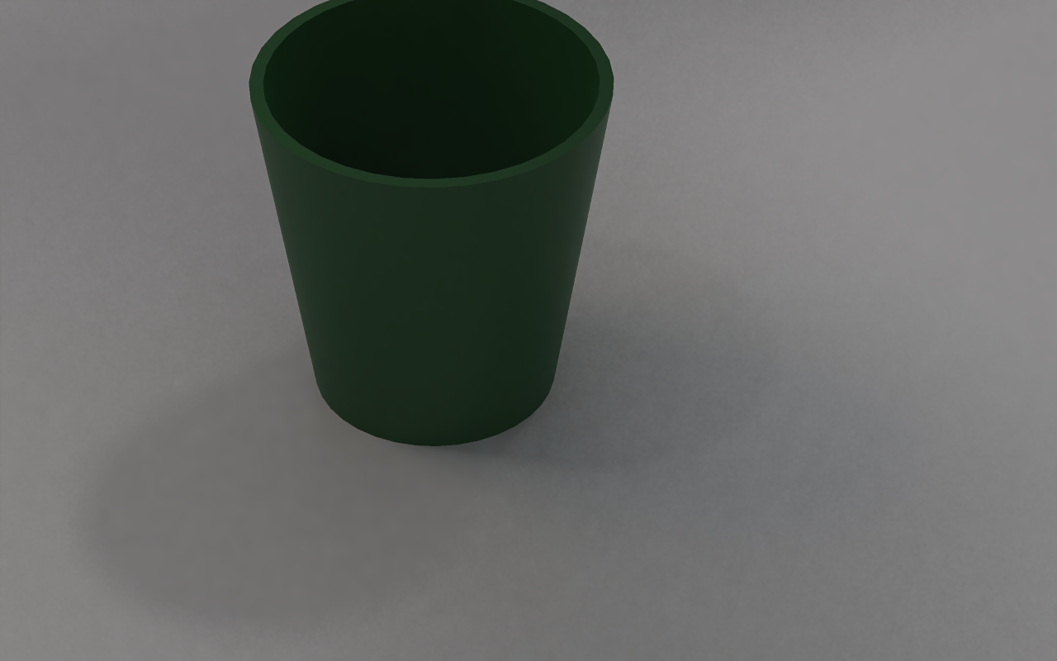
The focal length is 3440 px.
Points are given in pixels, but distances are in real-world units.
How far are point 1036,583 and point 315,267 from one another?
0.544ft

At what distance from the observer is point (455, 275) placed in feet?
2.35

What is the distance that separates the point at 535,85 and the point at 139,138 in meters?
0.13

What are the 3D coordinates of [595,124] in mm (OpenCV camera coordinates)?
(14, -43, 715)

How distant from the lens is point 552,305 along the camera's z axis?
742 millimetres

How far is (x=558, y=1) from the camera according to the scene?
89.5cm

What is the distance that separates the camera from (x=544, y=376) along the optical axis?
0.76 metres

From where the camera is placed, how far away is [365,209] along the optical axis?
70.5 centimetres

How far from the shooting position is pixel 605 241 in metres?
0.81

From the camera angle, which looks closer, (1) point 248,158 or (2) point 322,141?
(2) point 322,141

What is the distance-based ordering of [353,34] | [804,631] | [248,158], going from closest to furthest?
[804,631] → [353,34] → [248,158]

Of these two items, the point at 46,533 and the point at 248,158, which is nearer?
the point at 46,533

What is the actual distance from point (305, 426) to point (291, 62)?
0.08m

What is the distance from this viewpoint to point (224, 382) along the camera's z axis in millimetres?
771

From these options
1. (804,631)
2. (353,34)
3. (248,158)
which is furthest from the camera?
(248,158)

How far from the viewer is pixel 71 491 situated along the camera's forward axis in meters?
0.74

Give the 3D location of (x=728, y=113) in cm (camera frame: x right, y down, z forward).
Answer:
(5.0, -5.4, 85.6)

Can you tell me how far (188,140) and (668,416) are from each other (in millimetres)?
155

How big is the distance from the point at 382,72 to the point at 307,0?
138 mm

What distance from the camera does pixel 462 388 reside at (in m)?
0.74

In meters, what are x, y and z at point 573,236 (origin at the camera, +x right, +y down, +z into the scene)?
(0.010, -0.020, 0.732)

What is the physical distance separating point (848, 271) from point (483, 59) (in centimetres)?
10.6

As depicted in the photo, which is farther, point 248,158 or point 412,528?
point 248,158
